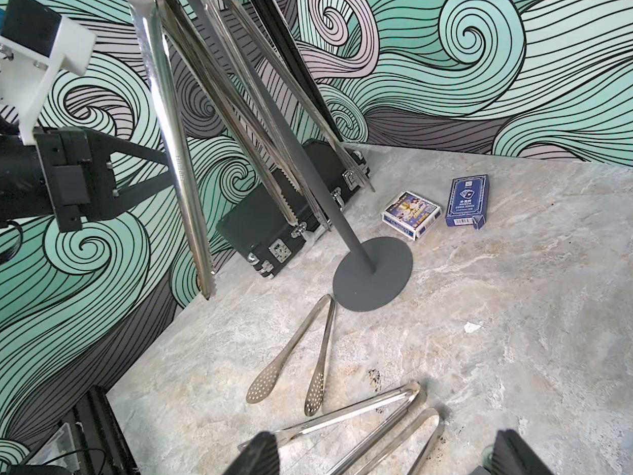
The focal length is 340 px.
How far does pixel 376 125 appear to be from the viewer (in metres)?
0.815

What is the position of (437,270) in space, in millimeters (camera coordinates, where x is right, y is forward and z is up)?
(188, 499, -47)

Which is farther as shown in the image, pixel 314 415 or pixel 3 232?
pixel 3 232

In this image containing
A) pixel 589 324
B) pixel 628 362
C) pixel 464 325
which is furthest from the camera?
pixel 464 325

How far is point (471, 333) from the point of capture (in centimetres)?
40.8

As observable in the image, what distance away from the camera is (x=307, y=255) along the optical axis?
0.685m

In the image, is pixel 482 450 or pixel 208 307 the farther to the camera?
pixel 208 307

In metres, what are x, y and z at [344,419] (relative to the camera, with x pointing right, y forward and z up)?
(0.038, 0.425, -0.216)

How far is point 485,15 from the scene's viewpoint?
0.483 meters

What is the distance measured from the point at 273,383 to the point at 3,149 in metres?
0.387

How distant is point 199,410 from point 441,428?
1.283 feet

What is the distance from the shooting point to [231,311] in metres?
0.696

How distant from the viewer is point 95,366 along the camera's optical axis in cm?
76.2

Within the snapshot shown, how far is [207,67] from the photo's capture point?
0.355m

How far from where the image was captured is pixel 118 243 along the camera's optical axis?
74.3 centimetres

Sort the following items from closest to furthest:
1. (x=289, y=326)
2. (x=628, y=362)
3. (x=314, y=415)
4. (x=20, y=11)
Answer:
1. (x=20, y=11)
2. (x=628, y=362)
3. (x=314, y=415)
4. (x=289, y=326)

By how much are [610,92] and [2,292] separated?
3.218 ft

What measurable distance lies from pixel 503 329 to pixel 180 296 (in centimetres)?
68.5

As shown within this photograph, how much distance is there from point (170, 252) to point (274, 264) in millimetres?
251

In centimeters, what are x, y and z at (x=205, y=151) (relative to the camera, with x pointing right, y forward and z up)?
(-22.8, 80.2, 17.2)

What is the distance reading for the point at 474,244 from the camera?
493mm

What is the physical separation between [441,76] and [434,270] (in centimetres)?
33.7

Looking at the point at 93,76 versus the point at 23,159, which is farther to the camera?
the point at 93,76
